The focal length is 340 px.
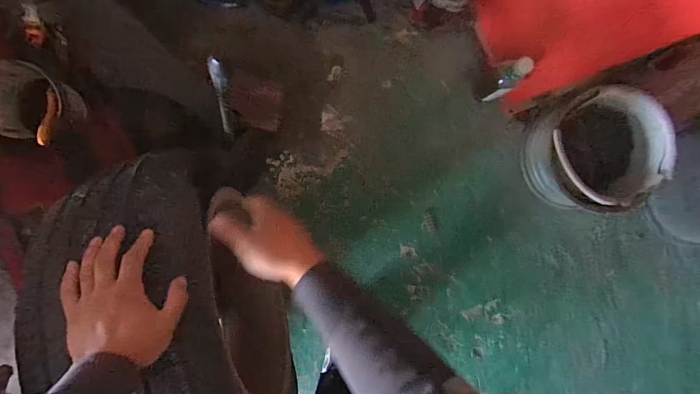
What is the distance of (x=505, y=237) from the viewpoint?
3.621ft

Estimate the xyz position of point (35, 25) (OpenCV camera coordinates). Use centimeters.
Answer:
(-59.4, -32.3, 64.3)

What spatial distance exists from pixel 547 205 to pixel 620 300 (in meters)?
0.48

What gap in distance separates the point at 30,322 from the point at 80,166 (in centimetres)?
37.0

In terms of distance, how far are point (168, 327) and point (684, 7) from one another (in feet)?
3.28

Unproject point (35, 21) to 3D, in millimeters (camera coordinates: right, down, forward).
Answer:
(-594, -332, 642)

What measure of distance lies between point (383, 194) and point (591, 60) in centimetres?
65.5

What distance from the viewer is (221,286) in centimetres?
87.3

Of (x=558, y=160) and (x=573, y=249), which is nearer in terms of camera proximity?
(x=558, y=160)

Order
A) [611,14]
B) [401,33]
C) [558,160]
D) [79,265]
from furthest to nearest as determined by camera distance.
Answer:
[401,33] → [558,160] → [611,14] → [79,265]

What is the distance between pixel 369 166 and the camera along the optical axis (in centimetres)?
112.6

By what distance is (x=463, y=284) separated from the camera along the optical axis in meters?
1.10

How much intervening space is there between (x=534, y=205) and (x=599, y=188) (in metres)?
0.21

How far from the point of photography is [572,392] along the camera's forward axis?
1131 millimetres

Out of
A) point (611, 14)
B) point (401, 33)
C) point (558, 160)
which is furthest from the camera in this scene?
point (401, 33)

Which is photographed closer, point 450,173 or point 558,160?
point 558,160

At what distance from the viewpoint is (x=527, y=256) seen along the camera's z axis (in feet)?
3.63

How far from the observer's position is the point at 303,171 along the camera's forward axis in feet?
3.47

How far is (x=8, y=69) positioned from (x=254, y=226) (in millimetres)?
541

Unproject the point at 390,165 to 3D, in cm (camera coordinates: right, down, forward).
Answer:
(13.3, -10.2, 111.5)

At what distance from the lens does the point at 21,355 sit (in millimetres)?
414

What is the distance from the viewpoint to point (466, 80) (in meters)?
1.10

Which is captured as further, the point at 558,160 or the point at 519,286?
the point at 519,286
